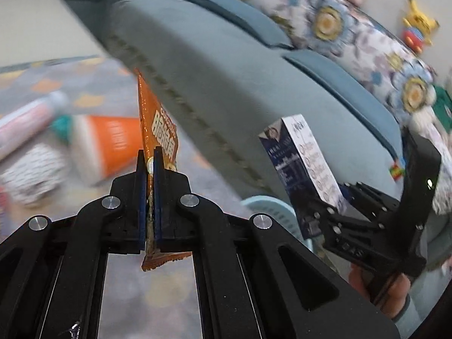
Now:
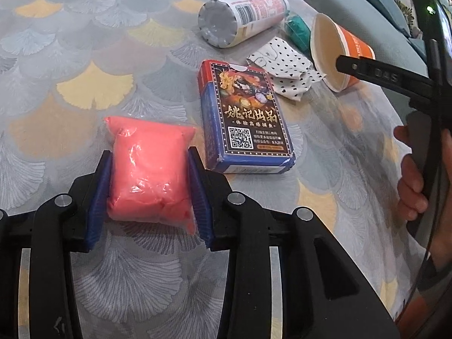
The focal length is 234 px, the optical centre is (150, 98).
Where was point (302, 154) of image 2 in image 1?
hidden
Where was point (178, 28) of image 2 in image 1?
out of view
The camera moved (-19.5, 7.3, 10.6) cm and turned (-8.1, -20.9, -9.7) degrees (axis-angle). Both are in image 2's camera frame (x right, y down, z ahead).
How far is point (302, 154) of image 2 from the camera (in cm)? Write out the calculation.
Match in image 1: hidden, so can't triangulate
Estimated depth: about 15.2 cm
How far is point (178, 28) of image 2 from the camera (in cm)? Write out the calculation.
Match in image 1: out of view, so can't triangulate
Estimated depth: about 23.7 cm
